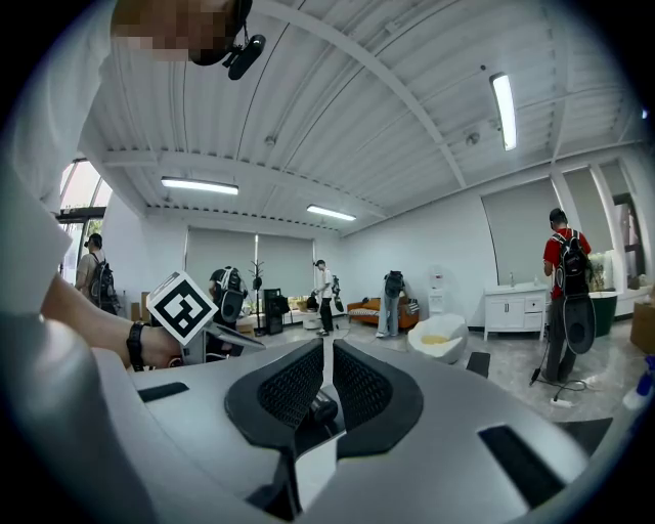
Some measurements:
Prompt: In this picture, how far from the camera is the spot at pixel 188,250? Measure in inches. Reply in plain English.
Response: The estimated depth of the spot at pixel 188,250 from the camera is 108.2 inches.

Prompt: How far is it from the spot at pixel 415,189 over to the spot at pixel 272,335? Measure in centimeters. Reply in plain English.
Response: The segment joining the spot at pixel 415,189 and the spot at pixel 272,335 has a length of 416.2 centimeters.

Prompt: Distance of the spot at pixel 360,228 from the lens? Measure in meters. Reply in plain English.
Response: The distance from the camera to the spot at pixel 360,228 is 4.245 meters.

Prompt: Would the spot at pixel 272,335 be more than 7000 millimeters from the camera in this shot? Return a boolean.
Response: False

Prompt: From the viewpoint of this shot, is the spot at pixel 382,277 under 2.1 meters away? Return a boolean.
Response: False

